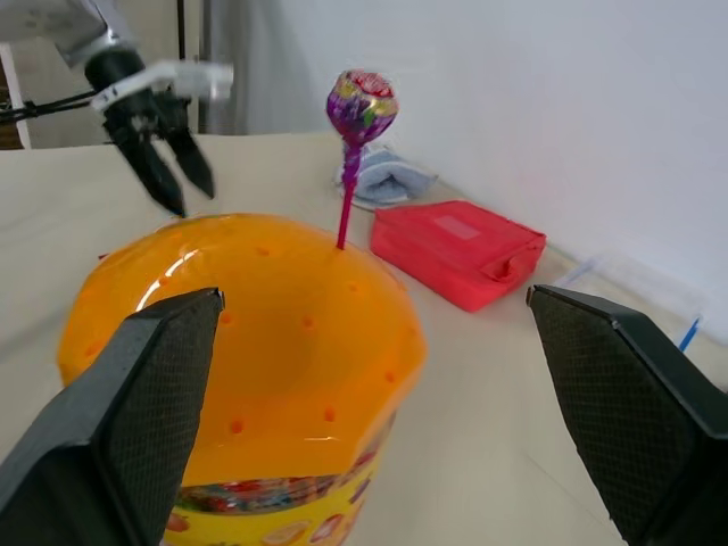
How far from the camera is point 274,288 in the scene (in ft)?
0.548

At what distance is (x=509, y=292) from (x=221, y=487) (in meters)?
0.479

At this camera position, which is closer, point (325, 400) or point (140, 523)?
point (140, 523)

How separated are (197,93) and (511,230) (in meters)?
0.465

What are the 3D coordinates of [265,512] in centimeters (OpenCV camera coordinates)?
(-3.2, 9.1, 16.4)

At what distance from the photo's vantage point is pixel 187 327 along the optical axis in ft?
0.262

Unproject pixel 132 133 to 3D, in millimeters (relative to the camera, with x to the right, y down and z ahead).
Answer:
(-162, -99, 331)

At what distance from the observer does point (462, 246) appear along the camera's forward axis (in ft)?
1.898

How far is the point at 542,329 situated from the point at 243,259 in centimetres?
11.7

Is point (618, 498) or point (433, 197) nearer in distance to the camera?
point (618, 498)

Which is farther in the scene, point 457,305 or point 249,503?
point 457,305

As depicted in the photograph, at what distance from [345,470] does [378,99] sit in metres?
0.130

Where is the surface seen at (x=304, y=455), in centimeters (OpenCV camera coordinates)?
(-1.5, 5.8, 13.9)

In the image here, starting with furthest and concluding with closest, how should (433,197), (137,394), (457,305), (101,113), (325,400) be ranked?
(433,197) > (457,305) > (101,113) > (325,400) > (137,394)

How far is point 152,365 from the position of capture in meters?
0.067

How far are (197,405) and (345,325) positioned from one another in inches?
3.24

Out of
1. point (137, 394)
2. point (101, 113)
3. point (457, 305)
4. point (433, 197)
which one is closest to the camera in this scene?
point (137, 394)

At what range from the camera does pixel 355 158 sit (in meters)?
0.177

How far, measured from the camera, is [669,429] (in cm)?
6.0

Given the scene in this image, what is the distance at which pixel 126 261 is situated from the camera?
187mm

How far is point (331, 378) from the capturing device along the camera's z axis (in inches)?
5.86

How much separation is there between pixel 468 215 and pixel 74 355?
598mm

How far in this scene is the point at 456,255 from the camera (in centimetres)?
55.3
